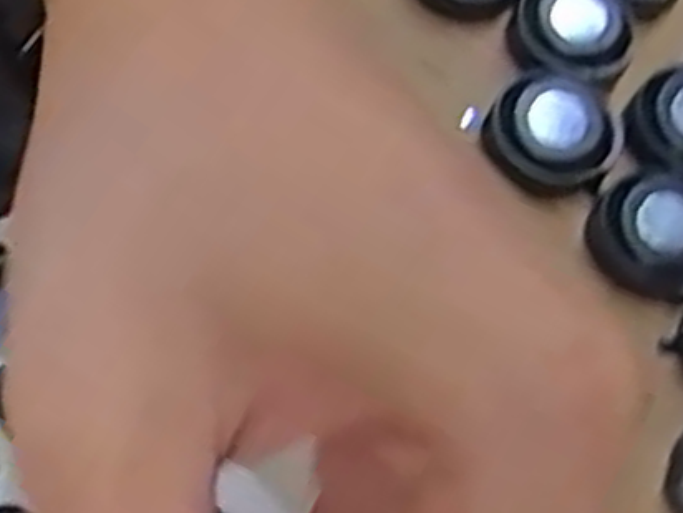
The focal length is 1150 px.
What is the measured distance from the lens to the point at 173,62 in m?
0.15

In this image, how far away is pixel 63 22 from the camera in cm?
15.2

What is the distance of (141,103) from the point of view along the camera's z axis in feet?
0.48

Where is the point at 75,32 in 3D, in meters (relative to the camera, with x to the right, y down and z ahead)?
(-0.036, -0.030, 0.151)

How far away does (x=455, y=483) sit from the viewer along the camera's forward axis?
0.391 ft

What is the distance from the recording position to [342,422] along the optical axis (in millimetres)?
128

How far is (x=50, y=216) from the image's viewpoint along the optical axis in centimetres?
13.9

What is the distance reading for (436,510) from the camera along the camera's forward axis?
0.395 ft

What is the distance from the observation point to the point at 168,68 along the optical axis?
5.82 inches

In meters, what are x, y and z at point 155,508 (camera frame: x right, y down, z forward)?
(-0.021, 0.028, 0.127)

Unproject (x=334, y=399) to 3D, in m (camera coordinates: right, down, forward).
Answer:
(-0.001, 0.016, 0.127)

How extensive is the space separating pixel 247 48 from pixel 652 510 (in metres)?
0.15

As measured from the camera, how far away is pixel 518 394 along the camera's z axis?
0.390 feet
